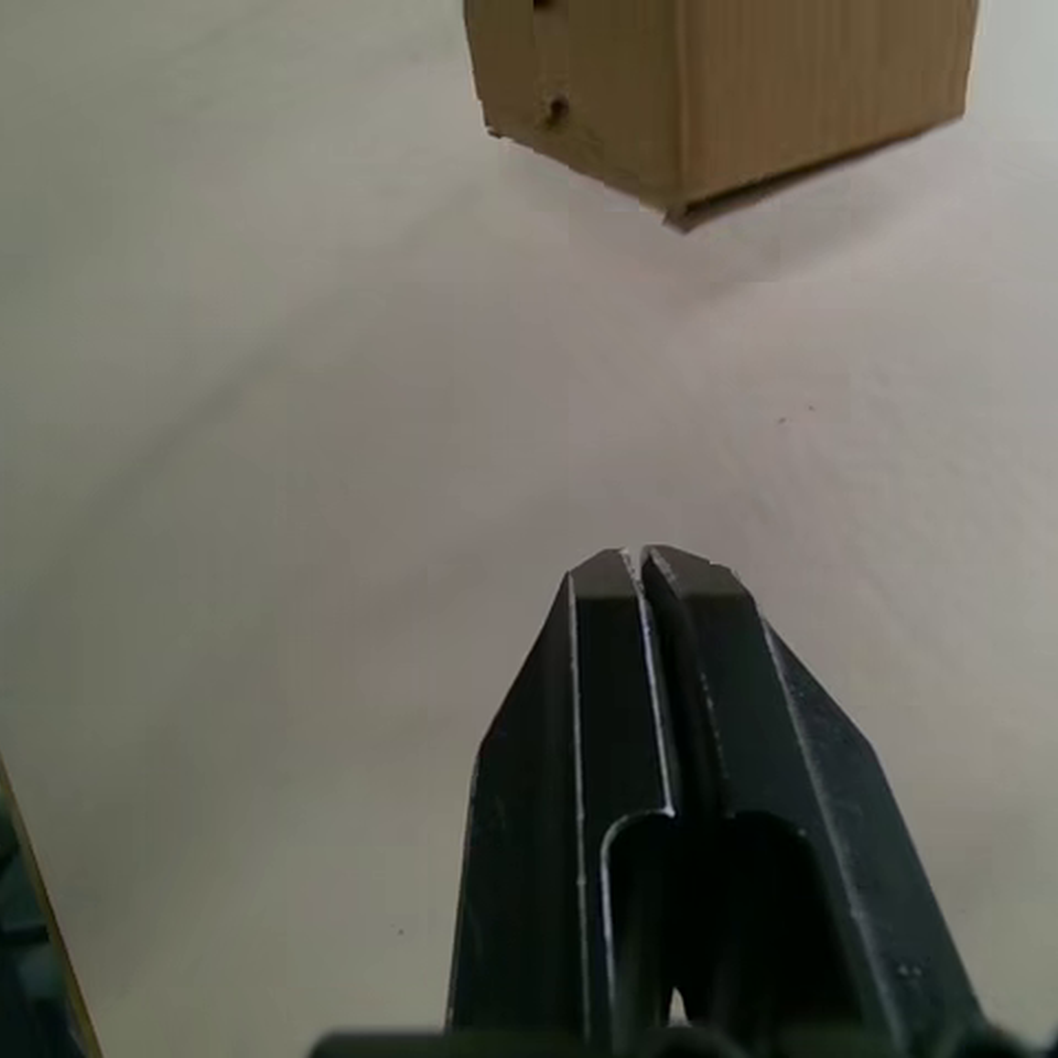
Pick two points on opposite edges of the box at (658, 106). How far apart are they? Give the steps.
Real span ~ 13.5 cm
Edges: (483, 106), (964, 106)
Span in pixels = 964 - 483 = 481 px
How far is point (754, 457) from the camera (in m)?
0.18
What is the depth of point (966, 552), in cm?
16.4
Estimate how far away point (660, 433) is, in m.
0.18
